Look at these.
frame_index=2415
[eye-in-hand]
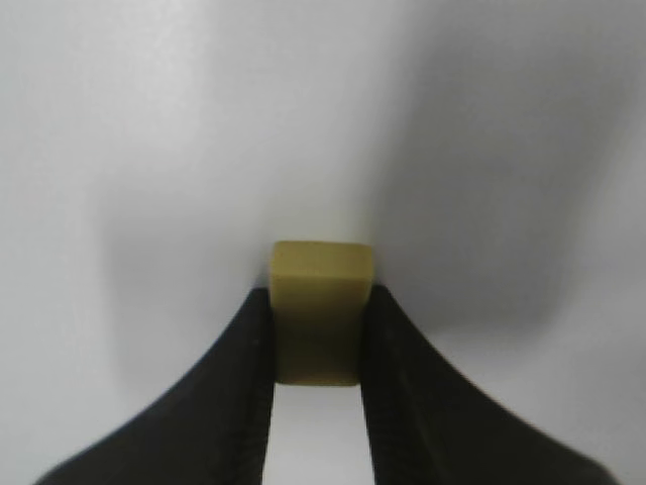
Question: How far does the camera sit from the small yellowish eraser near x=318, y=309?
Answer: 0.105 m

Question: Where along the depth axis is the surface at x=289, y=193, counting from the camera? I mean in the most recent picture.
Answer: 0.097 m

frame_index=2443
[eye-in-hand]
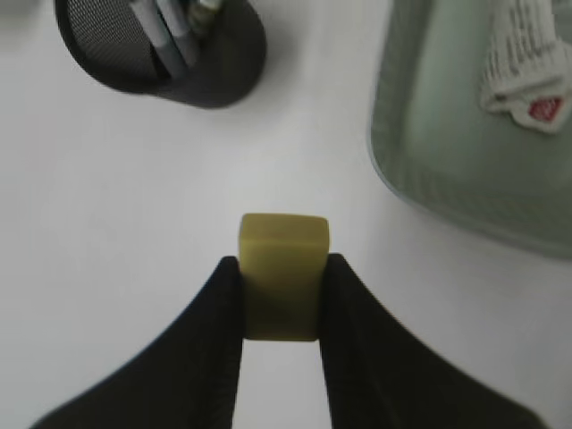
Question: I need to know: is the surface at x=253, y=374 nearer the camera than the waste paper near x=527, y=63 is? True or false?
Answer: false

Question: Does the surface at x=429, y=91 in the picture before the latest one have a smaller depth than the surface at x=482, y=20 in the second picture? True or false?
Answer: true

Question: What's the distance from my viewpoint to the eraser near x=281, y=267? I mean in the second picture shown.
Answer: 0.111 m

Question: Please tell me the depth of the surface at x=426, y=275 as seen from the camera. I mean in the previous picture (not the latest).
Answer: 0.108 m

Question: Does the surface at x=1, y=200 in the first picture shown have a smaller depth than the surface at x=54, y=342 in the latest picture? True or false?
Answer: true

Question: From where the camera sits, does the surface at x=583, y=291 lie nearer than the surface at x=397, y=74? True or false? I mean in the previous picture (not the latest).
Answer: false

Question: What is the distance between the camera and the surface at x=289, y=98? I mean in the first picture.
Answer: 0.087 m

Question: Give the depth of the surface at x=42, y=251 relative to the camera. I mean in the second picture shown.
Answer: 0.329 m

